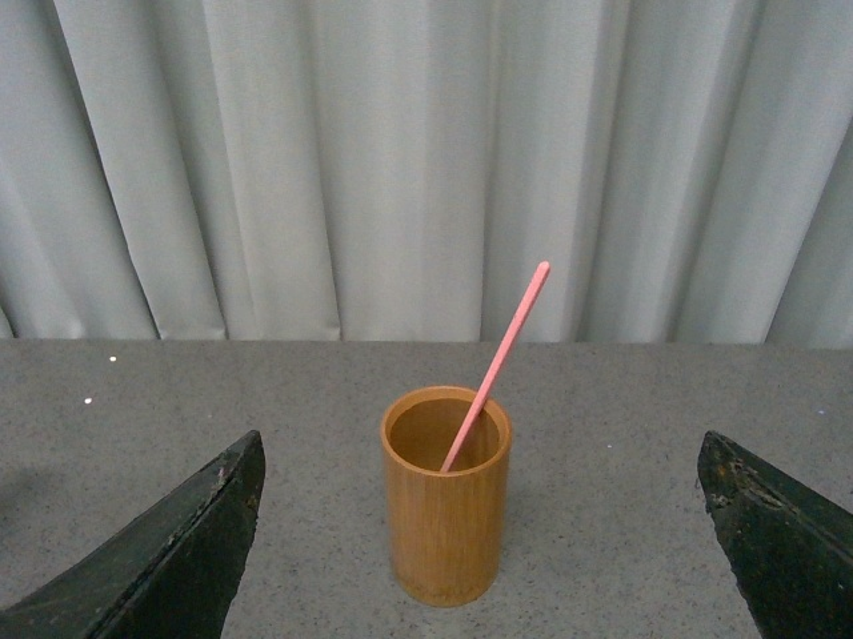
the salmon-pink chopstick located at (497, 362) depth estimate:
33.6 cm.
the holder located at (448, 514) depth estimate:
30.8 cm.
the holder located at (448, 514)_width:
7.2 cm.
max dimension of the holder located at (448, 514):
14.7 cm.
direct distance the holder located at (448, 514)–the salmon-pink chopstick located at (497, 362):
9.6 cm.
